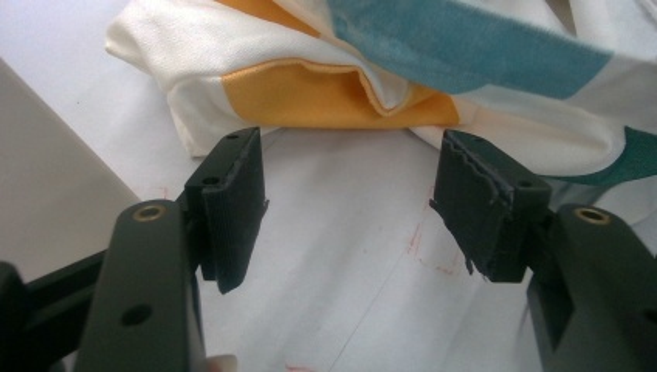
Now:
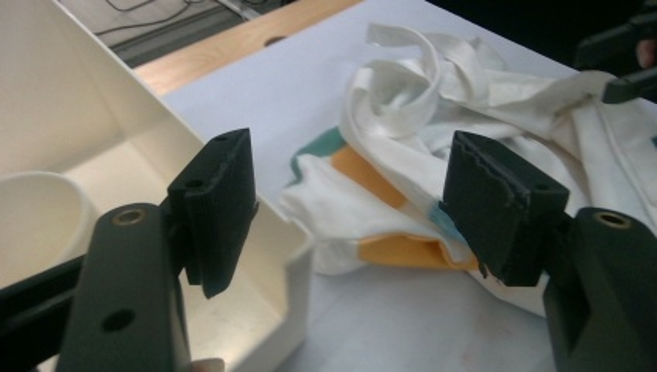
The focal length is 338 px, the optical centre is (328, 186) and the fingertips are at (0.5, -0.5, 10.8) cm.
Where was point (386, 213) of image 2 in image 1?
[265, 27]
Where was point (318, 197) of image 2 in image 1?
[150, 14]
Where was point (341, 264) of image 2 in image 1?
[215, 130]
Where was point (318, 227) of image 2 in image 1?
[155, 61]
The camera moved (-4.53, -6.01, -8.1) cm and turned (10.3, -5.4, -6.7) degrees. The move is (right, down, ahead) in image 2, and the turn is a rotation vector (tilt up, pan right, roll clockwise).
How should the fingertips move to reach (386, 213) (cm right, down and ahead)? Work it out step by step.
Match in image 1: (265, 27)
Lens distortion: small
Corrected for the turn = (265, 27) rotated by (-10.3, 5.4, 6.7) degrees = (315, 93)
Parallax in y = 93 - 213 = -120 px
Pixels from centre = 93 - 186 = -93 px
Depth = (focal length · move down - pixels from centre · move ahead) / parallax = (338 · (-6.01) - (-93) · (-8.1)) / (-120) = (-2031.38 - 753.3) / (-120) = -2784.68 / (-120) = 23.2 cm
Right of the camera = (x - centre x) · depth / focal length = (386 - 328) · 23.2 / 338 = 4.0 cm
Down from the camera = (y - centre y) · depth / focal length = (213 - 186) · 23.2 / 338 = 1.9 cm
Offset = (right, down, depth) - fingertips = (4.0, 1.9, 23.2) - (0.5, -0.5, 10.8) = (3.5, 2.4, 12.4) cm
Would closing now pinch that exact spot? no
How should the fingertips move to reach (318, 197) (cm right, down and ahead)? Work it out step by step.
Match in image 1: (150, 14)
Lens distortion: small
Corrected for the turn = (150, 14) rotated by (-10.3, 5.4, 6.7) degrees = (215, 74)
Parallax in y = 74 - 197 = -123 px
Pixels from centre = 74 - 186 = -112 px
Depth = (focal length · move down - pixels from centre · move ahead) / parallax = (338 · (-6.01) - (-112) · (-8.1)) / (-123) = (-2031.38 - 907.2) / (-123) = -2938.58 / (-123) = 23.9 cm
Right of the camera = (x - centre x) · depth / focal length = (318 - 328) · 23.9 / 338 = -0.7 cm
Down from the camera = (y - centre y) · depth / focal length = (197 - 186) · 23.9 / 338 = 0.8 cm
Offset = (right, down, depth) - fingertips = (-0.7, 0.8, 23.9) - (0.5, -0.5, 10.8) = (-1.2, 1.3, 13.1) cm
Would closing now pinch that exact spot? no
